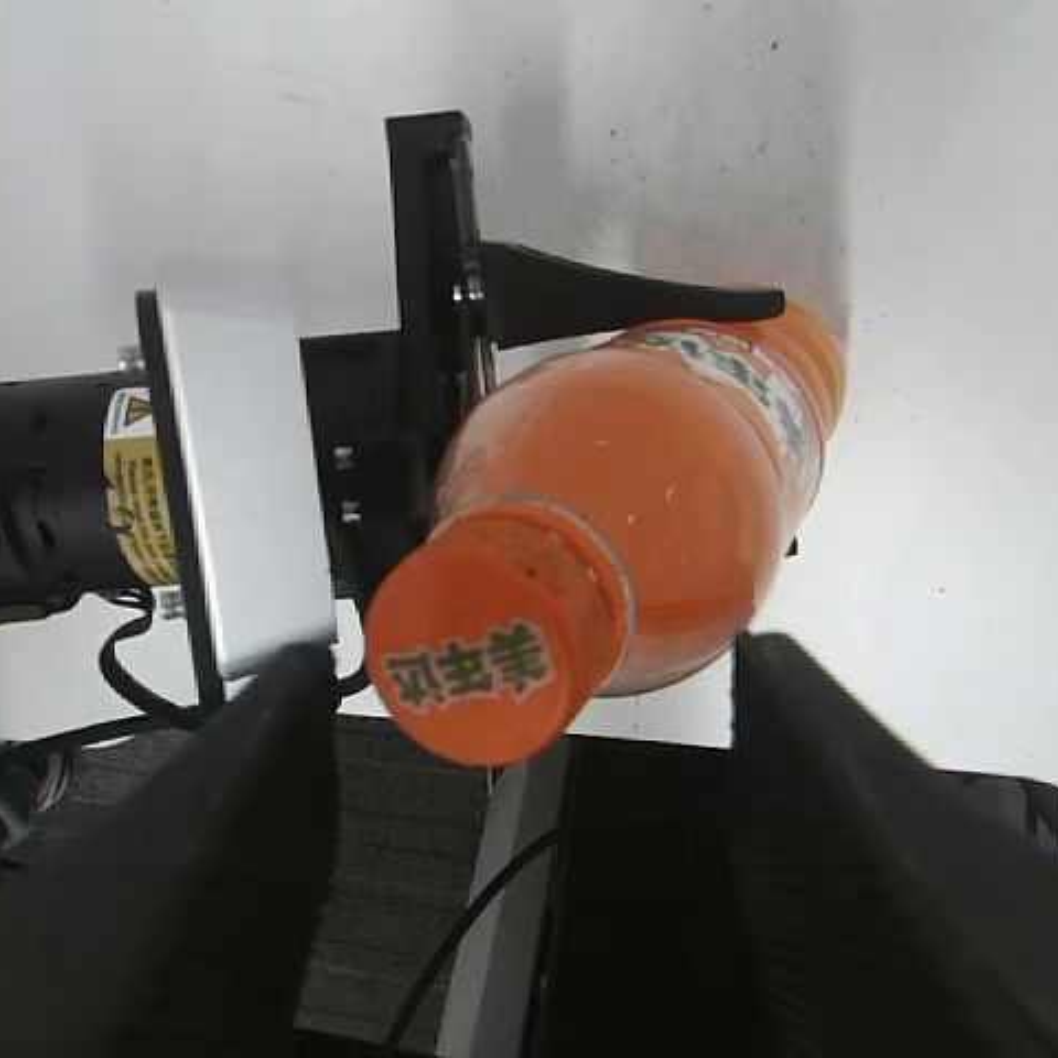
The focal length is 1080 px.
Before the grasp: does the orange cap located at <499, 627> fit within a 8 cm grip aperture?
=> yes
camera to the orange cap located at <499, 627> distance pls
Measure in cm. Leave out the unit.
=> 13.6
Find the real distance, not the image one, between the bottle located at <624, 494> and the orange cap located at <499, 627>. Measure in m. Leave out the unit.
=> 0.034
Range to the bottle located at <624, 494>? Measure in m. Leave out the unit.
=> 0.159
